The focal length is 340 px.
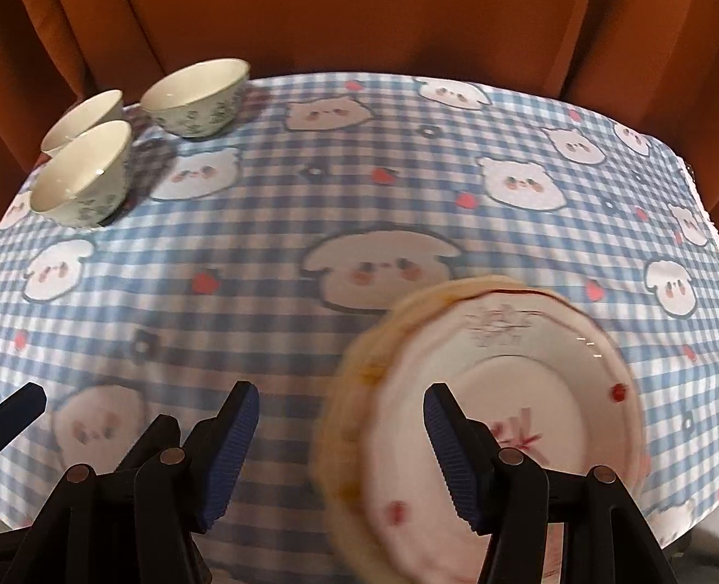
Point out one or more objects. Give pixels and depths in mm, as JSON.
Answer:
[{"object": "whole plates", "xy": [497, 411], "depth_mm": 176}]

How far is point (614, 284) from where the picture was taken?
257 millimetres

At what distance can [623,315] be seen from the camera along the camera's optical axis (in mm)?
241

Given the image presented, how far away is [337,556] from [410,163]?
33.2 centimetres

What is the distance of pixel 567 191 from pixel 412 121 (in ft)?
0.643

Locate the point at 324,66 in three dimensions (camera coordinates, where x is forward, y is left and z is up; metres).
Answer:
(0.404, 0.044, 0.323)

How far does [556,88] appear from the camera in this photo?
1.292 ft

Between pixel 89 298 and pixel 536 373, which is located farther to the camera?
pixel 89 298

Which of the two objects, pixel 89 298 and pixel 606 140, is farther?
pixel 606 140

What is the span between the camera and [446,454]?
8.6 centimetres

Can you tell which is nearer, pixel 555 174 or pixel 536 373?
pixel 536 373

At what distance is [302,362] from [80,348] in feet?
0.638

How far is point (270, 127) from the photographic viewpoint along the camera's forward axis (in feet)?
1.132

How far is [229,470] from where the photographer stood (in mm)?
75

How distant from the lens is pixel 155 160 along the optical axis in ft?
1.050

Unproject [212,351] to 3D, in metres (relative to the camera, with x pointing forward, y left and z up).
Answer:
(0.216, 0.102, -0.041)

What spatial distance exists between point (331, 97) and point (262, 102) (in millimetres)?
91

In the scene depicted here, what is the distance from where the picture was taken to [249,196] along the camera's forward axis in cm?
28.8
